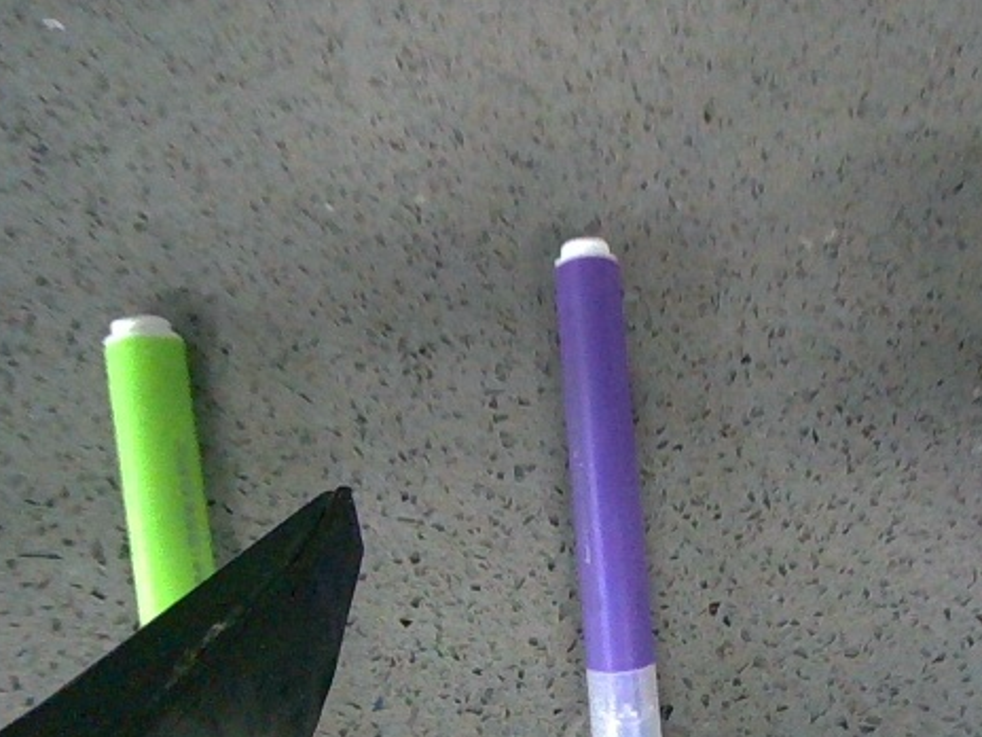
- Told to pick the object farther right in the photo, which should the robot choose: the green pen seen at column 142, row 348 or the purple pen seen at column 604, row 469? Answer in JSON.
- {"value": "the purple pen"}
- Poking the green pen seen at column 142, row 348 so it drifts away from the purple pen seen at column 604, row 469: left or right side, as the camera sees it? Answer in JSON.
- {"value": "right"}
